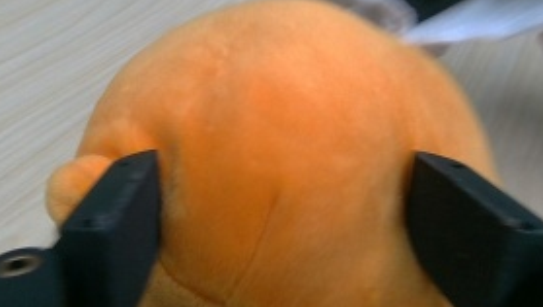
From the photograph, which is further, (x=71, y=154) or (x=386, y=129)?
(x=71, y=154)

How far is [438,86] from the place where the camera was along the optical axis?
0.379ft

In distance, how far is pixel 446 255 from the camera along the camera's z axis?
0.273 feet

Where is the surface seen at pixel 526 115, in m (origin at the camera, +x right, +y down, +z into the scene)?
(0.141, -0.021, 0.242)

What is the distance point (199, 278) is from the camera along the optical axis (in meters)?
0.091

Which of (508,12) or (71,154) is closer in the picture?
(508,12)

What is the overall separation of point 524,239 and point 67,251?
0.070 m

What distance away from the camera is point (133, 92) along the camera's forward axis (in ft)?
0.332

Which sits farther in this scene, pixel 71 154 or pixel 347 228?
pixel 71 154

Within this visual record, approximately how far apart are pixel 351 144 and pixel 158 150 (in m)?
0.043

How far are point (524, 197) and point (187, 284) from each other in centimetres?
17.6

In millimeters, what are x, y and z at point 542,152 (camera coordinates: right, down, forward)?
(138, 0, 223)

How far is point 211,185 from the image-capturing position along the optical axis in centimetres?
9.1

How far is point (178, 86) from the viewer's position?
3.87 inches

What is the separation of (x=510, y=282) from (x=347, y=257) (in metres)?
0.031

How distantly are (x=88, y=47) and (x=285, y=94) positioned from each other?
21.4cm

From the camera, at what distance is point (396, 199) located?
97 millimetres

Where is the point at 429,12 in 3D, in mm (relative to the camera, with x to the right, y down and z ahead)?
(52, -47, 142)

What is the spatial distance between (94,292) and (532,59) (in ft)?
0.990

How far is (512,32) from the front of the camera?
0.435 ft

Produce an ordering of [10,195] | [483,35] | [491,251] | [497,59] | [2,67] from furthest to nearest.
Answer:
[497,59]
[2,67]
[10,195]
[483,35]
[491,251]

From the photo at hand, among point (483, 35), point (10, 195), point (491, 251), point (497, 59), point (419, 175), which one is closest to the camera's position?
point (491, 251)

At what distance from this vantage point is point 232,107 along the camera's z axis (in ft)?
0.304
